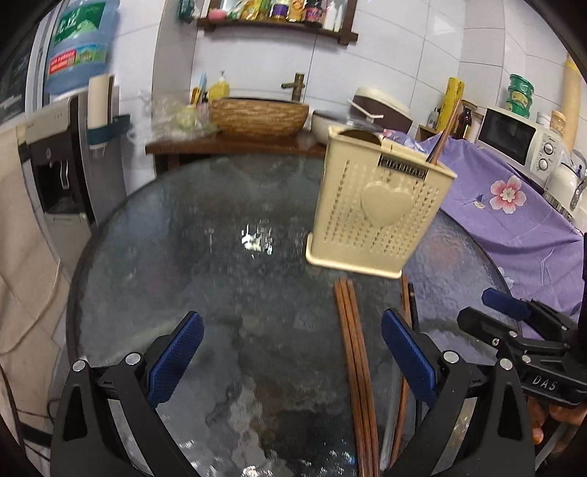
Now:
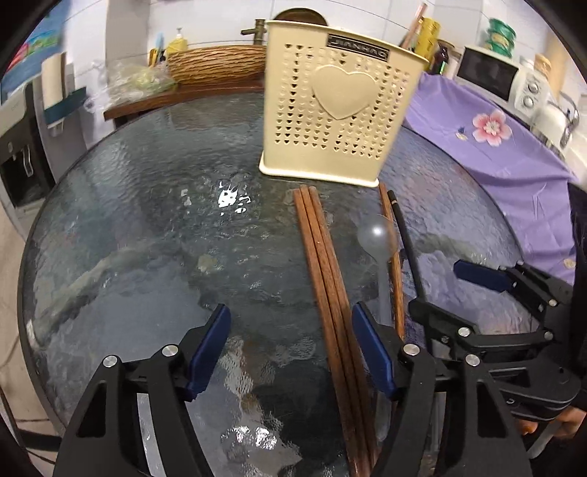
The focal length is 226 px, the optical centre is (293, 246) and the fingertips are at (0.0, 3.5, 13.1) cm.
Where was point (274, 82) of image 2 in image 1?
[331, 193]
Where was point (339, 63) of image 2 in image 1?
[386, 181]
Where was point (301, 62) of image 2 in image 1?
[355, 178]
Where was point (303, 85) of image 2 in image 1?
[354, 198]
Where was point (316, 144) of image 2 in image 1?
[356, 244]
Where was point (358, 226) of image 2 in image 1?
[382, 315]
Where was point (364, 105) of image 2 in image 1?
[399, 216]
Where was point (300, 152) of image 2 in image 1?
[342, 249]
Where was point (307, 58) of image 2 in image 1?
[360, 176]
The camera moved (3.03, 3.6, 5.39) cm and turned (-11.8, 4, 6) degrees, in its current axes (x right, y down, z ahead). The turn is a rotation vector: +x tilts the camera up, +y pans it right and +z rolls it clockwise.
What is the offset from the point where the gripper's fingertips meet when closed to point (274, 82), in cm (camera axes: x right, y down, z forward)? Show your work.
In image 1: (331, 193)
Lens distortion: too large to triangulate
Depth ≈ 15.0 cm
Right of the camera ≈ -1.5 cm
Down from the camera ≈ -13.7 cm
Offset = (right, down, depth) - fingertips = (-1.5, -13.7, 15.0) - (0.0, 3.5, 13.1) = (-1.5, -17.2, 1.9) cm
Between the fingers? no
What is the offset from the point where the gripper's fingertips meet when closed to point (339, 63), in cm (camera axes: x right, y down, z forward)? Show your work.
In image 1: (386, 181)
Lens distortion: too large to triangulate
Depth ≈ 13.4 cm
Right of the camera ≈ 3.7 cm
Down from the camera ≈ -14.8 cm
Offset = (right, down, depth) - fingertips = (3.7, -14.8, 13.4) - (0.0, 3.5, 13.1) = (3.7, -18.3, 0.3) cm
Between the fingers? no
